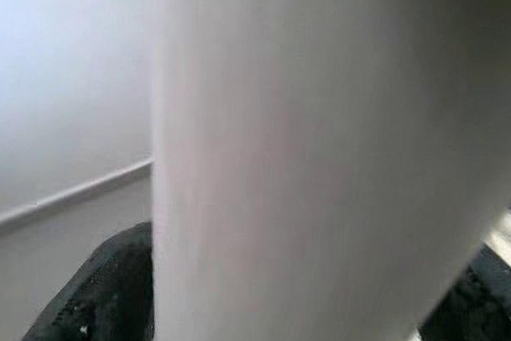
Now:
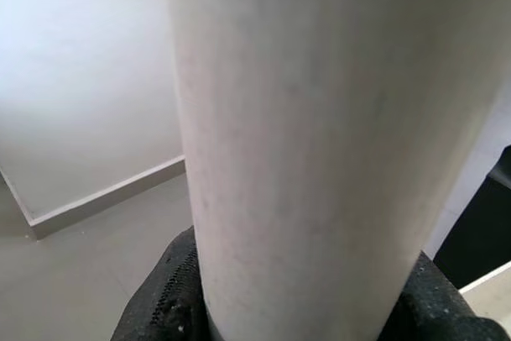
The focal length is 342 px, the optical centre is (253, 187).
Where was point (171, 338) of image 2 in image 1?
on the gripper
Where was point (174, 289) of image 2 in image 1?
on the gripper
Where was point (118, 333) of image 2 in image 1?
on the gripper
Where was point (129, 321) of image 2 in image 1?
on the gripper
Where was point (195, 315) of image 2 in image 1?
on the gripper
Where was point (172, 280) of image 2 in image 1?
on the gripper
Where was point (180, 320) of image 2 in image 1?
on the gripper
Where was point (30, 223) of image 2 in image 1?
out of view
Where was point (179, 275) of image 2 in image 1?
on the gripper
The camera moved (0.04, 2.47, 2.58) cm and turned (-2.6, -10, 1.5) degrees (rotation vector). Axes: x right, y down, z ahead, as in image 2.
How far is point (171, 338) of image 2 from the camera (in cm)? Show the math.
Match in image 1: it moves with the camera, so can't triangulate
Depth by eye ≈ 6.0 cm
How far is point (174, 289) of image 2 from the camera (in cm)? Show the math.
Match in image 1: it moves with the camera, so can't triangulate
Depth by eye ≈ 6.5 cm
